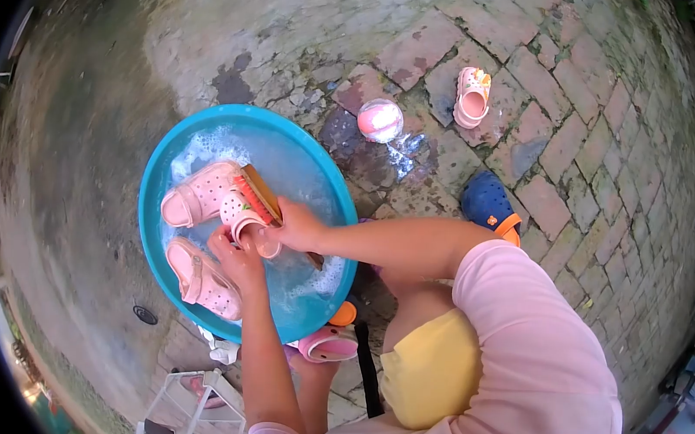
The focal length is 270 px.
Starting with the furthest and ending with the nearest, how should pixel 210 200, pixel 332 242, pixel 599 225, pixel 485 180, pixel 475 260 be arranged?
pixel 599 225, pixel 485 180, pixel 210 200, pixel 332 242, pixel 475 260

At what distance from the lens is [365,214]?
595 millimetres

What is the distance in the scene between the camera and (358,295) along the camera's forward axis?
0.628m

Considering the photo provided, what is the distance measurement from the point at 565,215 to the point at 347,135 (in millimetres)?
649

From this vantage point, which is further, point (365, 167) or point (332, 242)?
point (365, 167)

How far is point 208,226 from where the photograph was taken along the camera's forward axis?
1.570ft

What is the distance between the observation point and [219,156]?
1.464ft

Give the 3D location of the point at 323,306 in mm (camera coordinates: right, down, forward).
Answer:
(-49, 172, 489)

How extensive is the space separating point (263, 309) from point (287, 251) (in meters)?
0.133

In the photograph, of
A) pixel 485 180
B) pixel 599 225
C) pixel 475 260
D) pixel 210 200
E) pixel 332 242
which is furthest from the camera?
pixel 599 225

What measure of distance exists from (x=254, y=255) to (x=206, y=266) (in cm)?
15.3

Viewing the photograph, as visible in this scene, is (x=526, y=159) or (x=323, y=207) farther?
(x=526, y=159)

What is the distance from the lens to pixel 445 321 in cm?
21.3

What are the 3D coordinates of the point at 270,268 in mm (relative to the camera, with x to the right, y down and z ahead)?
(-151, 102, 498)

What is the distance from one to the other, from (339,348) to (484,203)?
1.617 ft

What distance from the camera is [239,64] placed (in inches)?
20.30

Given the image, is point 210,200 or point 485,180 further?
point 485,180

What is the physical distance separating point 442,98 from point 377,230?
1.232 ft

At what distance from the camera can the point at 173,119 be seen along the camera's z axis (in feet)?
1.775

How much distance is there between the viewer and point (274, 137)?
44.0 centimetres

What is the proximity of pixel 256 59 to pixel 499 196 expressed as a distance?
2.092 ft

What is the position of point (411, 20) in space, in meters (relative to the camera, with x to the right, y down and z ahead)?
(0.136, -0.458, 0.484)

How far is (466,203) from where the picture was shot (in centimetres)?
55.2
